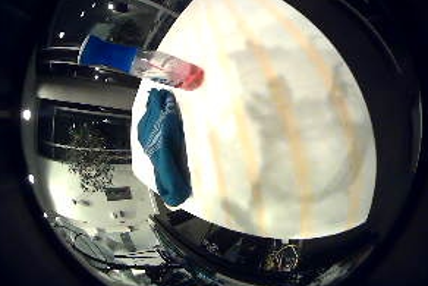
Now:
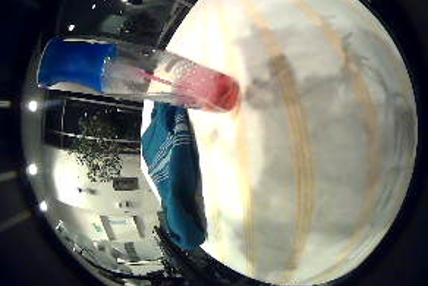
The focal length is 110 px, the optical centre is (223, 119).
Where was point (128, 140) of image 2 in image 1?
[117, 149]
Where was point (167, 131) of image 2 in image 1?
[160, 109]
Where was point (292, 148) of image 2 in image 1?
[230, 93]
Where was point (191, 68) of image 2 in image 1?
[177, 60]
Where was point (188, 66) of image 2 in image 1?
[176, 59]
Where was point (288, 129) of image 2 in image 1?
[227, 85]
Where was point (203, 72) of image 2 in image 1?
[183, 62]
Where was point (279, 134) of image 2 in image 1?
[224, 88]
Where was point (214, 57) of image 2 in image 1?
[192, 58]
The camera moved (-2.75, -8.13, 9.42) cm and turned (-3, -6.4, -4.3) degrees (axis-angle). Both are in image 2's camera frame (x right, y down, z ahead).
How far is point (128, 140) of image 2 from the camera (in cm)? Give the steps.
Match in image 1: (117, 149)
Lens distortion: too large to triangulate
Depth by eye ≈ 242.0 cm
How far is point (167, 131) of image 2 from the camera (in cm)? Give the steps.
Match in image 1: (160, 109)
Lens distortion: too large to triangulate
Depth by eye ≈ 21.7 cm
